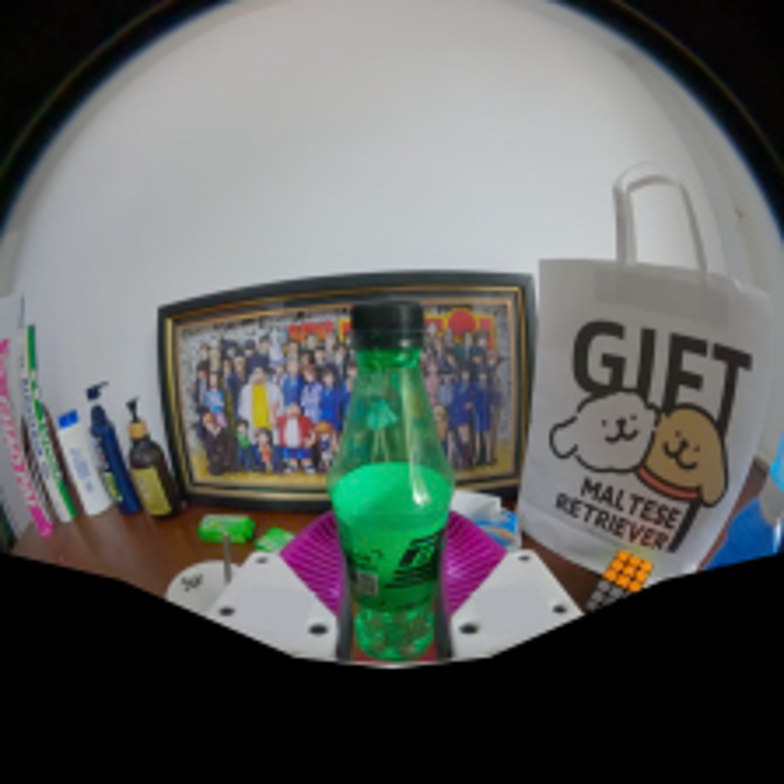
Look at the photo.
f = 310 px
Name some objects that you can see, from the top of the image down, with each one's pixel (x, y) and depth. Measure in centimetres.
1. framed picture: [257, 383]; 43.4 cm
2. brown pump bottle: [155, 488]; 36.4 cm
3. green wrapped packet: [215, 526]; 36.3 cm
4. green wrapped packet: [274, 540]; 35.1 cm
5. white round object: [201, 586]; 20.0 cm

